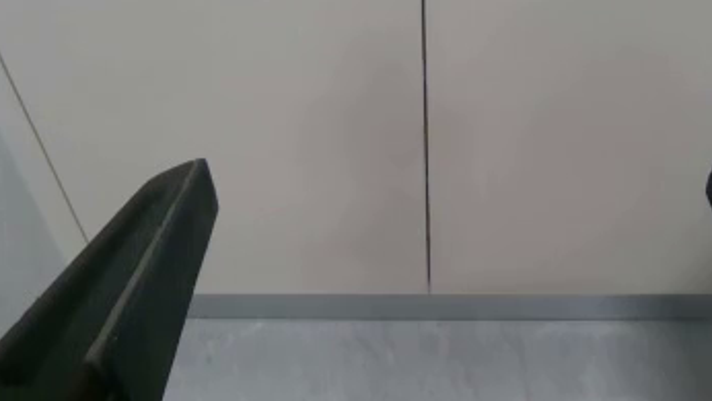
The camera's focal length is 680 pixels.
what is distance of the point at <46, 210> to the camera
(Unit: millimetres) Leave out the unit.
813
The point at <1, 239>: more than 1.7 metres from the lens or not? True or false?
false
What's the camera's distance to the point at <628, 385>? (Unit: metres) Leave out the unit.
0.865
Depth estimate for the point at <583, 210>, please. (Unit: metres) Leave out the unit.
0.741
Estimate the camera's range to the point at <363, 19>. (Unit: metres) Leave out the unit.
0.614
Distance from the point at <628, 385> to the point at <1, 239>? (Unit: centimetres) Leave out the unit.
77.7
